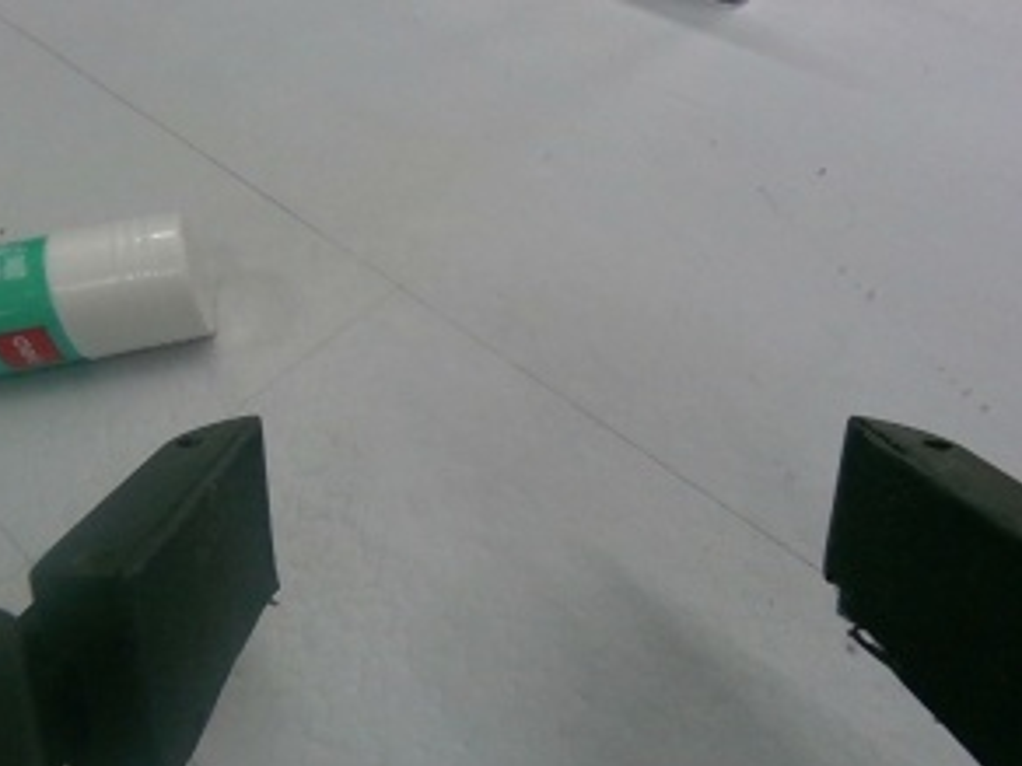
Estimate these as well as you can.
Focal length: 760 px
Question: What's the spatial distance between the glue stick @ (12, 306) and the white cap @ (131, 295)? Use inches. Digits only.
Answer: 0.8

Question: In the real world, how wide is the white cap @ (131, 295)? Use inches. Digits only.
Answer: 1.0

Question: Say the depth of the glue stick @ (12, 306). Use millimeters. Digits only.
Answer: 142

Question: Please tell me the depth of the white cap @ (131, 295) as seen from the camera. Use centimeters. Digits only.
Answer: 14.7

